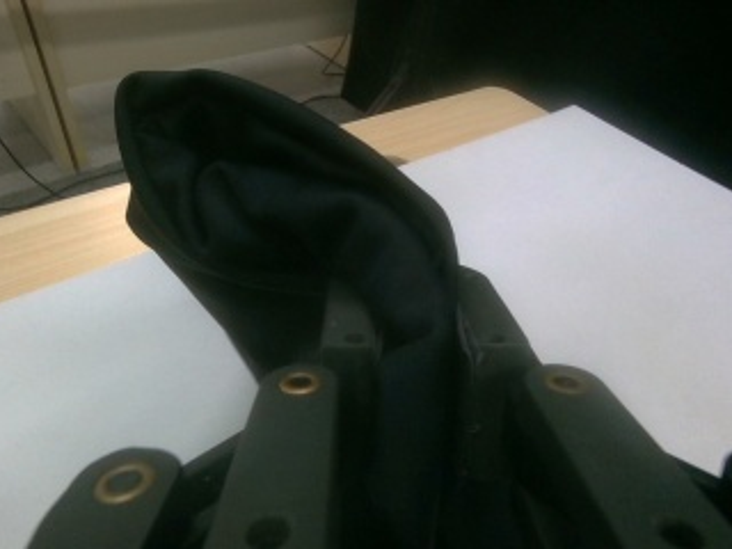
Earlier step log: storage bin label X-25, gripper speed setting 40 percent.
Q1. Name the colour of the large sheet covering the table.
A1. White

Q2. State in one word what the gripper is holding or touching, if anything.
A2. Fabric

Q3. Any idea how far the point at [156, 56] is from the dark fabric at [330, 261] (m)? Number only.
A3. 1.444

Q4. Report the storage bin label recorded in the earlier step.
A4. The storage bin label was X-25.

Q5. Does the point at [444, 467] appear closer to the camera than the point at [730, 152] in this picture?
A5. yep

Q6. How far away does the dark fabric at [330, 261] sit from the point where this was shot (m)? Number only.
A6. 0.110

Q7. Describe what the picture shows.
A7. A dark robot gripper holds a black, fabric-like item above a wooden table covered with a white sheet.

